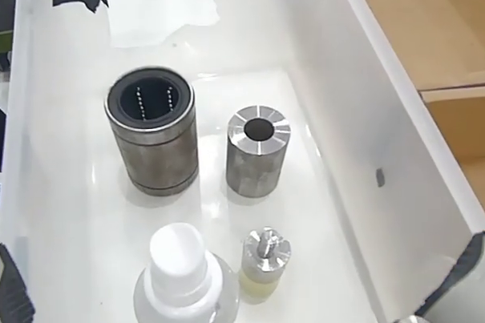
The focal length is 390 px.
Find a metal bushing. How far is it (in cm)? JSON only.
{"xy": [143, 139], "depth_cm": 20.9}
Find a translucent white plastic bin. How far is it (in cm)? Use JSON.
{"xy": [272, 22], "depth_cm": 28.1}
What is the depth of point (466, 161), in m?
0.273
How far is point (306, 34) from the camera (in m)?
0.281
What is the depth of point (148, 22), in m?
0.264
